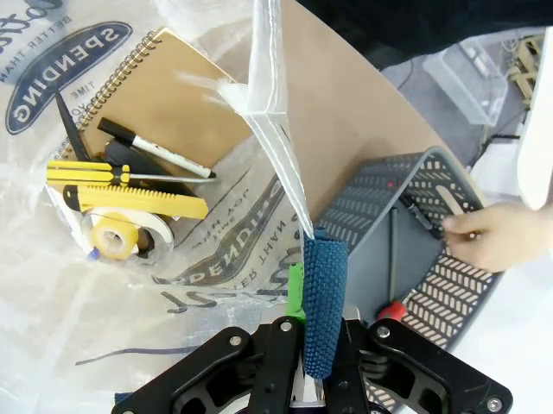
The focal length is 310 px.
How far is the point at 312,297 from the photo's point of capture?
0.096 m

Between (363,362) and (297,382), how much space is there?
2.5cm

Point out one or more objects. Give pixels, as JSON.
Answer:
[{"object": "yellow-handled screwdriver", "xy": [113, 176]}, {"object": "spiral notebook", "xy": [163, 104]}, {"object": "black marker", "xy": [155, 147]}, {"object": "yellow utility knife", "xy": [137, 202]}]

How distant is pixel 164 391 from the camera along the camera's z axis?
7.5 centimetres

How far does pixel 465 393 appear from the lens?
0.204 ft

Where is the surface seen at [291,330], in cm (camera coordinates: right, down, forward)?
(0.6, 3.7, 9.8)

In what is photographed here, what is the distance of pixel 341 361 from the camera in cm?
8.6

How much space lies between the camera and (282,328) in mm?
102

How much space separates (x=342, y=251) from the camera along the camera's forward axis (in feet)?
0.320

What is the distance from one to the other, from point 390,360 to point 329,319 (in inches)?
0.95

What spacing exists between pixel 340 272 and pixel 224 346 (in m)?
0.044

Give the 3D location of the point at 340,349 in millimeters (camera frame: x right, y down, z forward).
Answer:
(21, 42, 91)

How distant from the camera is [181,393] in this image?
7.5 centimetres

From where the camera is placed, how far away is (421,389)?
0.077m
